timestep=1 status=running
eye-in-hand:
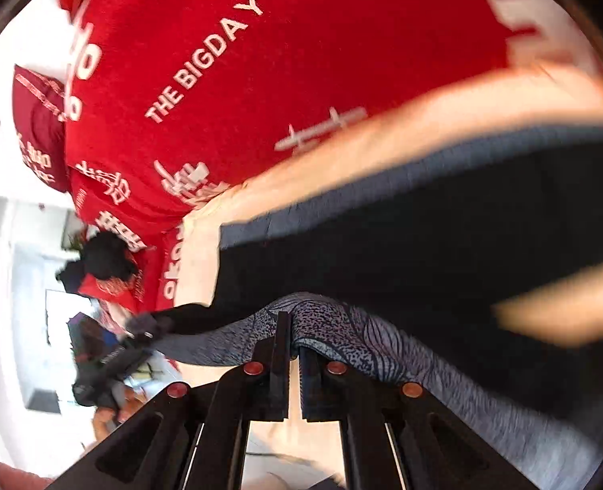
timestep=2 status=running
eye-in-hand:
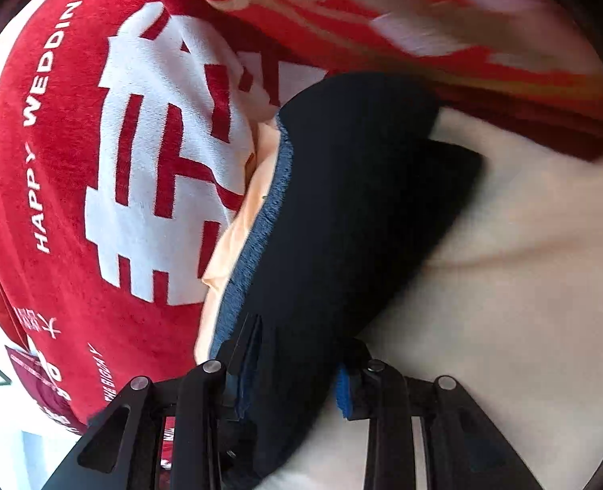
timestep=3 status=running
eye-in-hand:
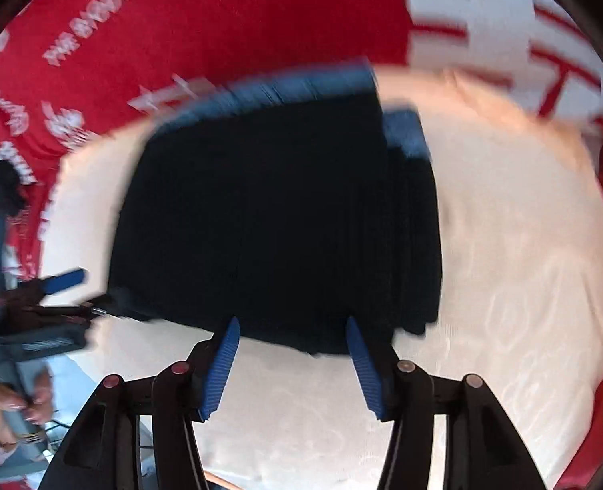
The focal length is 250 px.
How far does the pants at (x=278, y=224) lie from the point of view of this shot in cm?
15.8 cm.
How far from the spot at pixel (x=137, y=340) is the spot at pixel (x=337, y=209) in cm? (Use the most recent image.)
28.8 cm.
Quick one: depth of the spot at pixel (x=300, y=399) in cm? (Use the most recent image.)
17.3 cm.
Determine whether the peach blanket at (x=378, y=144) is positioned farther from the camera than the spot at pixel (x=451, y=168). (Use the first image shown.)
Yes.
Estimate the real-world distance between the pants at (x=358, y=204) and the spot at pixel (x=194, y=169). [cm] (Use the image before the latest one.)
17.1 cm.
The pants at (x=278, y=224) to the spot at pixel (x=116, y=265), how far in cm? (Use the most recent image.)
16.8 cm.
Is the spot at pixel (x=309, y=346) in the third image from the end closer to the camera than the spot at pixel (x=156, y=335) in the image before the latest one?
Yes.
